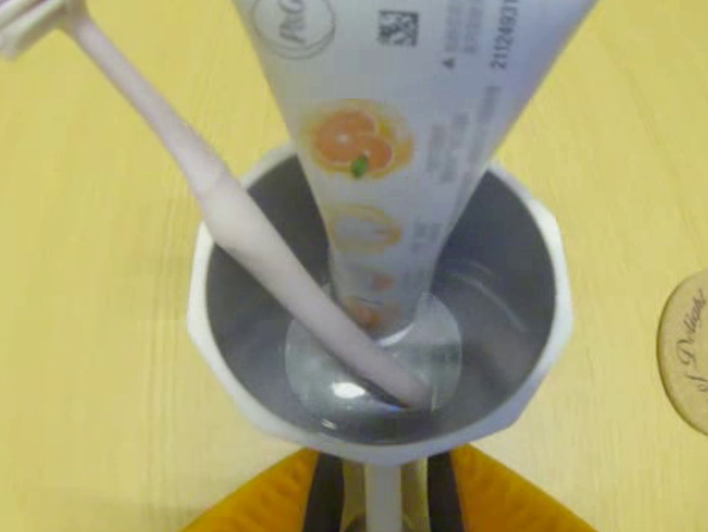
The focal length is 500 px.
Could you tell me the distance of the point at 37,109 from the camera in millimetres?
261

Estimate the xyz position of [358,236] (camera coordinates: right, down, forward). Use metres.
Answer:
(0.001, -0.007, 0.094)

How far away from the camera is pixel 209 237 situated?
0.327 ft

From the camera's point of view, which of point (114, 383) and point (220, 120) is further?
point (220, 120)

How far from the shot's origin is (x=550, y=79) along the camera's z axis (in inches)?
10.63

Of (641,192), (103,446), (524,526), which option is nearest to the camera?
(524,526)

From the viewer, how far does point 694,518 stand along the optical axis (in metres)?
0.17

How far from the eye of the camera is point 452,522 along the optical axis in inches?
3.87

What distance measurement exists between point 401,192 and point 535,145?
20.2cm

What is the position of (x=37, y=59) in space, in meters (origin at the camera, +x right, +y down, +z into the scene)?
(-0.243, -0.173, 0.284)

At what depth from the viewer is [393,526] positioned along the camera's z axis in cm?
9.7

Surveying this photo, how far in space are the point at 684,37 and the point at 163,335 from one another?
0.45 meters

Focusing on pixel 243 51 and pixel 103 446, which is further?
pixel 243 51

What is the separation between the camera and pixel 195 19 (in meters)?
0.29

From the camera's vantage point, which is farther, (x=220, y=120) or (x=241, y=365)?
(x=220, y=120)

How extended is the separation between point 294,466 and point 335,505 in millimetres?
23

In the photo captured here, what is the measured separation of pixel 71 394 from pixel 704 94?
0.45 m

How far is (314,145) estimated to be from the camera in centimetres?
7.2

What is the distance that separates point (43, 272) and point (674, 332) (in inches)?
12.49

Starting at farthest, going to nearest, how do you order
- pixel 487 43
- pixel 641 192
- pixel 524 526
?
pixel 641 192, pixel 524 526, pixel 487 43

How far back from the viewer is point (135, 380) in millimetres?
196

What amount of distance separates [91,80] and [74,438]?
0.803 ft

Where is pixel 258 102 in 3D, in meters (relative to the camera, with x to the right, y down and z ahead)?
(-0.054, -0.103, 0.258)
